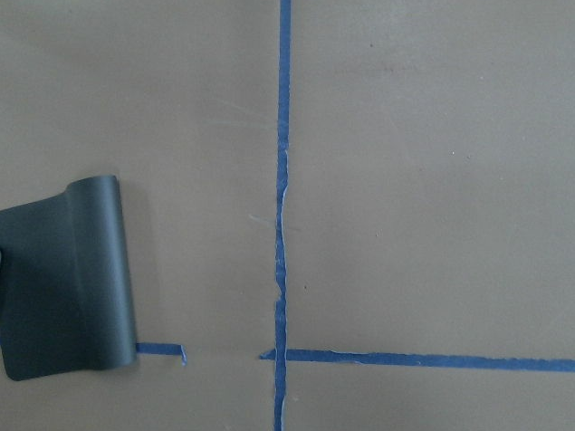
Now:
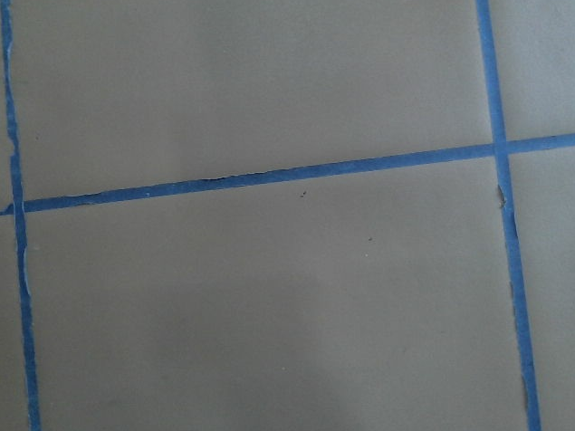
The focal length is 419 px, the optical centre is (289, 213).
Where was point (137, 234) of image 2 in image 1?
[401, 400]
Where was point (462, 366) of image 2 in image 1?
out of view
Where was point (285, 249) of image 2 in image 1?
out of view
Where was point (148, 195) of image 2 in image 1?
[416, 362]
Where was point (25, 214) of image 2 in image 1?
[286, 361]
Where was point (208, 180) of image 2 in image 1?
[484, 357]
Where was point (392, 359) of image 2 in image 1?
out of view
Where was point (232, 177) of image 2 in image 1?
[511, 357]
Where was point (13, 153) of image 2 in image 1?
[278, 298]
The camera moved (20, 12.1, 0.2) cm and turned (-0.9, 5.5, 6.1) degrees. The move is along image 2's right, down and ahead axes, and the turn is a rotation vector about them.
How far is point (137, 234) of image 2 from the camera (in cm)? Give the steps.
Same point in image 1: (401, 400)
Lens distortion: small
With the camera's turn undone = (401, 400) rotated by (0.9, -5.5, -6.1) degrees = (377, 378)
Disparity in x = 377 - 137 = 240 px
Pixels from centre = 377 - 289 = 88 px
Depth = (focal length * move right - pixels from centre * move ahead) / disparity = (419 * 20 - 88 * 0.2) / 240 = (8380 - 17.6) / 240 = 8362.4 / 240 = 34.8 cm
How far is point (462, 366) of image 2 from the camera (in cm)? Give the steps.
Same point in image 1: out of view, so can't triangulate
Depth by eye: about 33.1 cm
